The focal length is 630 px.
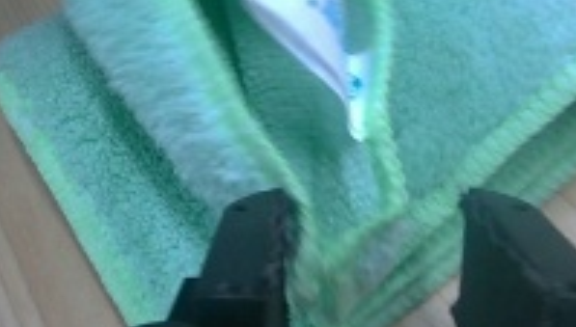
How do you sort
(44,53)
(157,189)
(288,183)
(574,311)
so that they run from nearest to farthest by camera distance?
(574,311)
(288,183)
(157,189)
(44,53)

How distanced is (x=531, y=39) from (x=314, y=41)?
0.050 m

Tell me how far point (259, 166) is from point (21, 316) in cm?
9.0

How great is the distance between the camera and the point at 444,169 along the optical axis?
0.124 metres

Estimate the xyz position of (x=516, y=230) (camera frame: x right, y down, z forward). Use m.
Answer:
(0.031, 0.009, 0.083)

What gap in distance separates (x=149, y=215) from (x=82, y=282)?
0.99 inches

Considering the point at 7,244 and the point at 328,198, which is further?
the point at 7,244

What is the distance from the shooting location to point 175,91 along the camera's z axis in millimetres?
110

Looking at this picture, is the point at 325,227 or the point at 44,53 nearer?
the point at 325,227

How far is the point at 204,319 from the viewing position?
0.073 meters

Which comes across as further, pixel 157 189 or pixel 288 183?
pixel 157 189

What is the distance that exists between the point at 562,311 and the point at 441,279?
0.063 meters

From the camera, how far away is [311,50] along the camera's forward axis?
10.8cm

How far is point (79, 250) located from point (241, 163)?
0.259ft

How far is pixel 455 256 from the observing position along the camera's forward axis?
0.125 m

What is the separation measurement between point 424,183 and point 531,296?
0.177 feet

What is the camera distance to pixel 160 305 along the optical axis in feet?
0.416

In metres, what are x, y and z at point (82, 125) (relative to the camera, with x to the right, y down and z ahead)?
(-0.052, -0.009, 0.163)

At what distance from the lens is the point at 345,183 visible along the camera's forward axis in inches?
4.16

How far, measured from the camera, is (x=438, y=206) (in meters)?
0.123

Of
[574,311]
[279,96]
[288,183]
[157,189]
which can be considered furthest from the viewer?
[157,189]

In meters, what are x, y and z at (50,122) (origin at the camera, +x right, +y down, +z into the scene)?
(-0.061, -0.010, 0.166)

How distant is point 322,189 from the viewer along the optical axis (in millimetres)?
105
